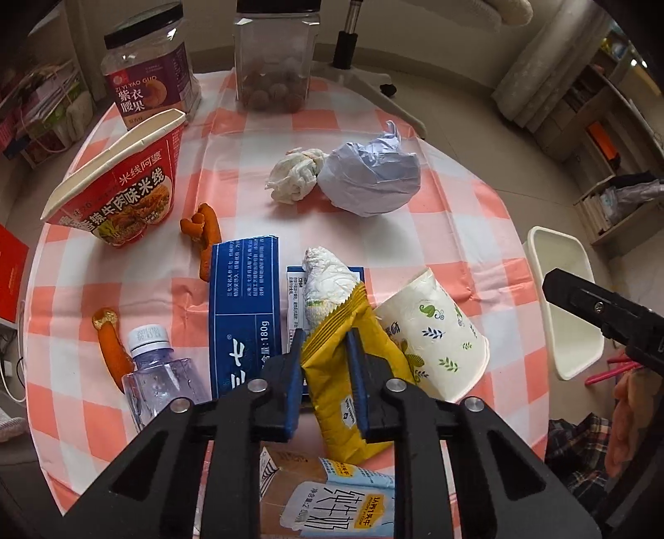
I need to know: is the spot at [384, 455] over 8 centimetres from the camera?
Yep.

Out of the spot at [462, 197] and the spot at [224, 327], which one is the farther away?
The spot at [462, 197].

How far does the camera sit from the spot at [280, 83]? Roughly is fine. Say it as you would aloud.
Twenty-four centimetres.

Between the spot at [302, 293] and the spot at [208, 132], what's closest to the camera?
The spot at [302, 293].

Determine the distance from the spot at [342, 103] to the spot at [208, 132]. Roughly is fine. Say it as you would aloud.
Eighteen centimetres.

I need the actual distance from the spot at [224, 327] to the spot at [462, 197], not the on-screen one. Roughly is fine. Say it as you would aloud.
Twenty-eight centimetres.

